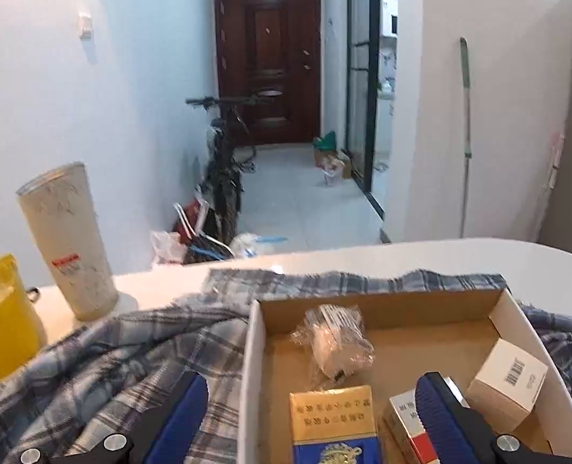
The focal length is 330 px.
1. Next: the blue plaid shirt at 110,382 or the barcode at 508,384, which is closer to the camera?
the barcode
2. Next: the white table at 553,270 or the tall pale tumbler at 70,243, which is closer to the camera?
the tall pale tumbler
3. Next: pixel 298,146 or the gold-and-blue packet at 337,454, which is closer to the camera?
the gold-and-blue packet at 337,454
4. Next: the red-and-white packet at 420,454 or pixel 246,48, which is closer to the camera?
the red-and-white packet at 420,454
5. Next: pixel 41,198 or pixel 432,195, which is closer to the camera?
pixel 41,198
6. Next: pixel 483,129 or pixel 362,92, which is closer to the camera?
pixel 483,129
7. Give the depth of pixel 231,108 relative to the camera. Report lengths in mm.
1864 mm
